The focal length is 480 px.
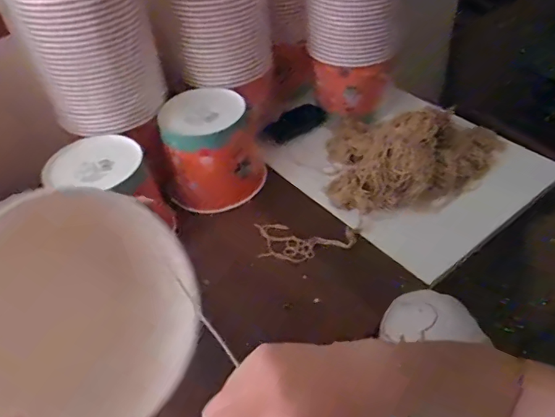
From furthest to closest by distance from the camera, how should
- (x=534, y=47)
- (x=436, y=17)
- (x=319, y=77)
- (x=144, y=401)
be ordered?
(x=319, y=77), (x=436, y=17), (x=534, y=47), (x=144, y=401)

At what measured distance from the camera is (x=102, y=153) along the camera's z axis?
686 mm

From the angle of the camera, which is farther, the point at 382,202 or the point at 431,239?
the point at 431,239

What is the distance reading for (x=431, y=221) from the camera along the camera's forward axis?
820 mm

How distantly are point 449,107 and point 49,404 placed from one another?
88.7 centimetres

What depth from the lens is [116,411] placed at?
478 mm

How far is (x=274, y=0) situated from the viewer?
0.843 metres

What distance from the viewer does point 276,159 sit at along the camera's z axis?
897mm

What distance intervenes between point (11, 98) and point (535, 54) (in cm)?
101.4

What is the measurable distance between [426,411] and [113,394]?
0.977 ft

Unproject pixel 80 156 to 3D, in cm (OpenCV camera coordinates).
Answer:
(-27.7, -7.2, 67.8)

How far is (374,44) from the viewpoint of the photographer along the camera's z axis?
3.219 feet

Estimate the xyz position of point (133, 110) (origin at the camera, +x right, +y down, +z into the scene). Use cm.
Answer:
(-21.7, -14.8, 72.8)

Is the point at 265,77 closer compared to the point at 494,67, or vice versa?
the point at 494,67

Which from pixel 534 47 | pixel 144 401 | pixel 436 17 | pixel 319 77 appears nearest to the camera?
pixel 144 401

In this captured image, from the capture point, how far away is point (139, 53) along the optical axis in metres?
0.690

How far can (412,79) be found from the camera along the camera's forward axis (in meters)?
1.010

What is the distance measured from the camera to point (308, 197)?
0.815 m

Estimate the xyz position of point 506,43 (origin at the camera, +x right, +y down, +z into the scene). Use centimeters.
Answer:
(36.4, -26.2, 76.8)

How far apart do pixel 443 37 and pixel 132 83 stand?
1.780ft

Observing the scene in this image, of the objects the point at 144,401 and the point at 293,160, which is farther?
the point at 293,160

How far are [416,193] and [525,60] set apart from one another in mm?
284

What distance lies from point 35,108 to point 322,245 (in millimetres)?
745
